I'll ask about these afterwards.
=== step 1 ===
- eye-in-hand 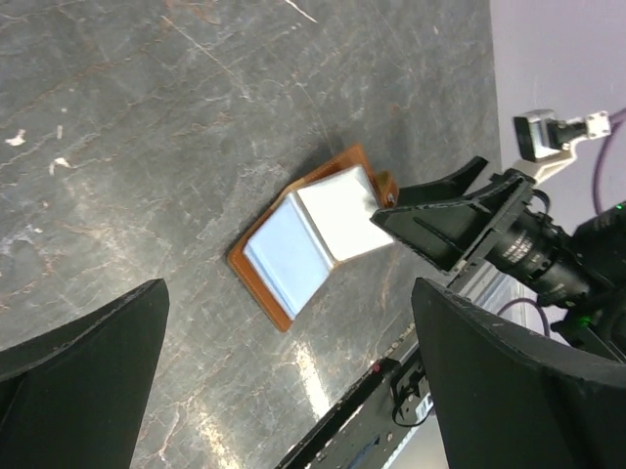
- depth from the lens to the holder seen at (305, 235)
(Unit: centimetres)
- Approximately 39.1 centimetres
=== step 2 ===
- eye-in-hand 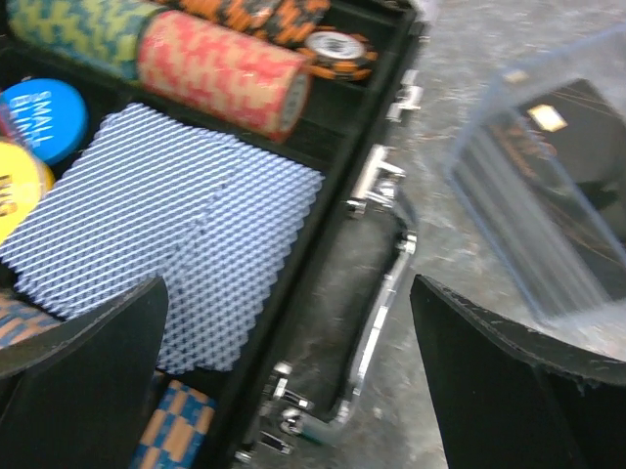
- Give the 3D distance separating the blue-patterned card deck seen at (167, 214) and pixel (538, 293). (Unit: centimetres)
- Approximately 16.3 centimetres
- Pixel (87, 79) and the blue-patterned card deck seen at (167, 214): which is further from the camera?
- Pixel (87, 79)
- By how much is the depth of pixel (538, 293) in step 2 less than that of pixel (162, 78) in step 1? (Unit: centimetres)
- 9.0 centimetres
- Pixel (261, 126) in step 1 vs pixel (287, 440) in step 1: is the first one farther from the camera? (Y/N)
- N
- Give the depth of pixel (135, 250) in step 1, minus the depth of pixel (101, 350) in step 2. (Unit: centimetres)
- 18.7 centimetres
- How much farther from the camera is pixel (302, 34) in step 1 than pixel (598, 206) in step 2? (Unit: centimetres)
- 19.5 centimetres
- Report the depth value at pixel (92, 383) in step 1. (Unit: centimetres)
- Approximately 9.1 centimetres
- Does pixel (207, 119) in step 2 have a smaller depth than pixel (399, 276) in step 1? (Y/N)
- Y
